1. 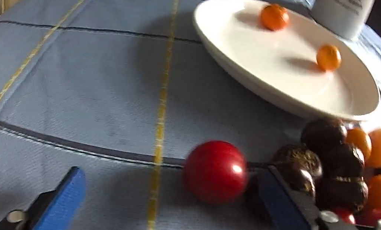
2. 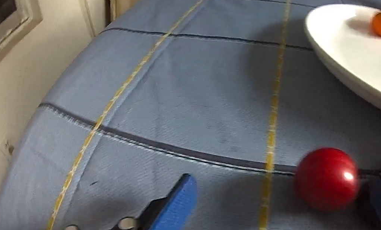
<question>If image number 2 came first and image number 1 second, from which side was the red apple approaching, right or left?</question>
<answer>right</answer>
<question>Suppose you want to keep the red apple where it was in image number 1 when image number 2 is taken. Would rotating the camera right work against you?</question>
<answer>no</answer>
